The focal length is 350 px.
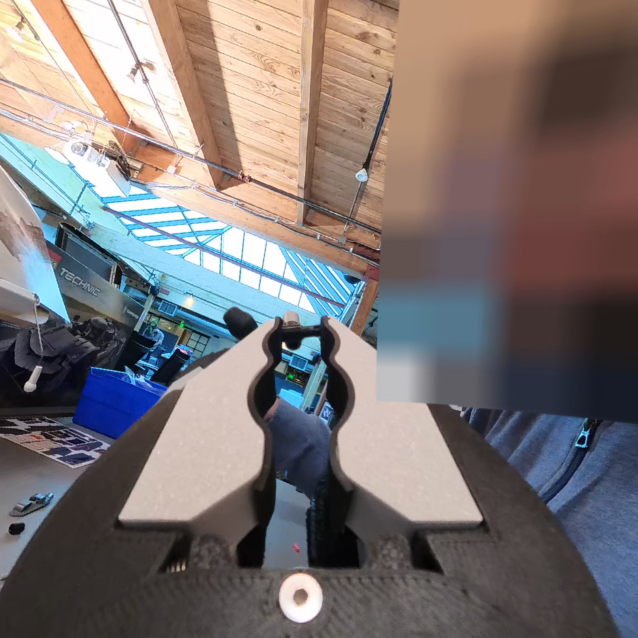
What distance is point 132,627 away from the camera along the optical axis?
0.132 ft

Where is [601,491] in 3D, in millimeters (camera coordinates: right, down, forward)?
(196, 123, 239)

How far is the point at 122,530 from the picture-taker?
5.6cm

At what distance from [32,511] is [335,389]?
35.4 centimetres

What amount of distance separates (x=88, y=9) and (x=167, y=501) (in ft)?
15.404

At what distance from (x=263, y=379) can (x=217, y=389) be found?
14mm

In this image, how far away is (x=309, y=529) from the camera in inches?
8.73

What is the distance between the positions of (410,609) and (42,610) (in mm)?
53

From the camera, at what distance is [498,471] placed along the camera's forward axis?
7.0 centimetres

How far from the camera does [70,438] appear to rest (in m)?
0.501

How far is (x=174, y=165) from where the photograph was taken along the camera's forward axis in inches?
193.66

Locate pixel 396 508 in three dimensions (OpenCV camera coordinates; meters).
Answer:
(0.014, 0.036, 0.061)

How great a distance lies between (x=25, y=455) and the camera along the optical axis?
386 mm

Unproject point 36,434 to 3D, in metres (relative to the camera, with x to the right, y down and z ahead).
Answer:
(-0.407, 0.170, 0.464)

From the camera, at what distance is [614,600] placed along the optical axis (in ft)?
0.669

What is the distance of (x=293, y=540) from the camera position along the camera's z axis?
465 mm
